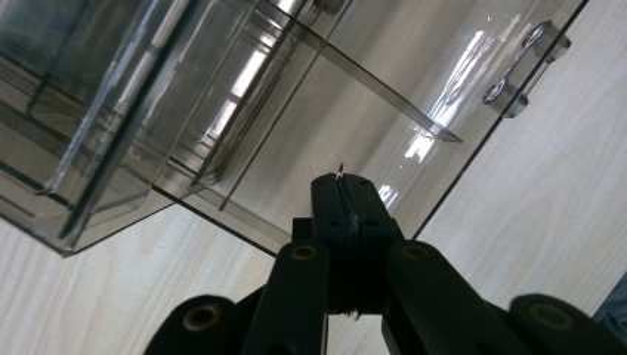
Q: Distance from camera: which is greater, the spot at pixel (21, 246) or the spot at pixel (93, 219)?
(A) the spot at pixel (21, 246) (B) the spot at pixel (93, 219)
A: (A) the spot at pixel (21, 246)
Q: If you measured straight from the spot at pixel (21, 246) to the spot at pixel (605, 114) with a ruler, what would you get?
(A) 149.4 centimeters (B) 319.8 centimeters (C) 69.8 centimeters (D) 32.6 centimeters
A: (D) 32.6 centimeters
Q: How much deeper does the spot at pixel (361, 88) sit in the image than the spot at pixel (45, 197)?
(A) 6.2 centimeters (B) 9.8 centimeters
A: (B) 9.8 centimeters
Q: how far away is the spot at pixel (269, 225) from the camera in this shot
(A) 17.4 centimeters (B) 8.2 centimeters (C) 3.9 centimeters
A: (A) 17.4 centimeters
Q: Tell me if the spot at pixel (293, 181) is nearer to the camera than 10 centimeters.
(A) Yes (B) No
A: (B) No
